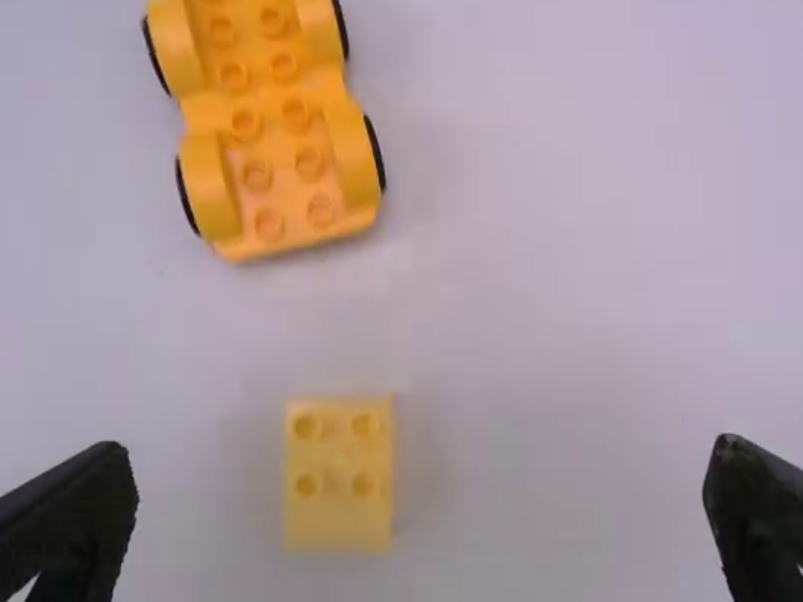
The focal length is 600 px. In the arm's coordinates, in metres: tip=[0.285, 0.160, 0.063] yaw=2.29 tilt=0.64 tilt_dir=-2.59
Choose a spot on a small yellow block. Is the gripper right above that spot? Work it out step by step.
Small yellow block: at (338, 476)
Where the gripper would land: (387, 424)
Error right in the picture ≈ -0.014 m
Error up in the picture ≈ -0.014 m
Picture right, in the arm's axes = (cos(yaw), sin(yaw)) = (cos(2.29), sin(2.29)) = (-0.659, 0.752)
Picture up, in the arm's axes = (-sin(yaw), cos(yaw)) = (-0.752, -0.659)
Move = error right · picture right + error up · picture up = -0.014 · (-0.659, 0.752) + (-0.014) · (-0.752, -0.659) = (0.020, -0.001) m
Goal = tip + move = (0.285, 0.160) + (0.020, -0.001) = (0.305, 0.159) m
Distance to move = √(0.020² + (-0.001)²) = 0.02002 m
Lined up (within 0.02 m)? 0.02002 ≥ 0.02, so no
